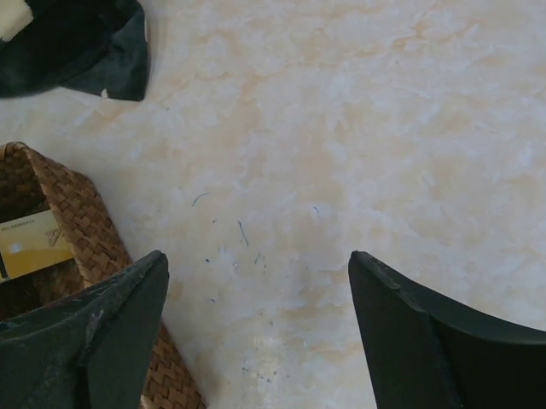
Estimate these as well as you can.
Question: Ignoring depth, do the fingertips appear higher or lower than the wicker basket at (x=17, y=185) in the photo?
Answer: lower

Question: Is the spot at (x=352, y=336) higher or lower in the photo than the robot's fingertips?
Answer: lower

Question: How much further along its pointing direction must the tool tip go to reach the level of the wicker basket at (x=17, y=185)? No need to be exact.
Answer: around 15 centimeters

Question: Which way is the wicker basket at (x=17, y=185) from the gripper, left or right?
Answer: left

